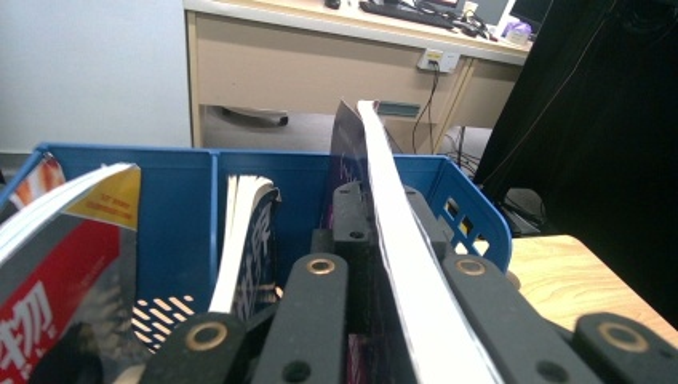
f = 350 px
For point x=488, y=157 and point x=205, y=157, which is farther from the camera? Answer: point x=488, y=157
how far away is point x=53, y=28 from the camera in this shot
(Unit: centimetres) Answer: 108
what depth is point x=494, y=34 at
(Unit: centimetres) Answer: 173
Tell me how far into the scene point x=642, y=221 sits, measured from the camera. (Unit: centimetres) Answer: 126
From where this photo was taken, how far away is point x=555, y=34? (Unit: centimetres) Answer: 128
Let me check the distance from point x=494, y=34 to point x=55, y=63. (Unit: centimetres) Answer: 186
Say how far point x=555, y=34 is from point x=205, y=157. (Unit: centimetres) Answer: 151
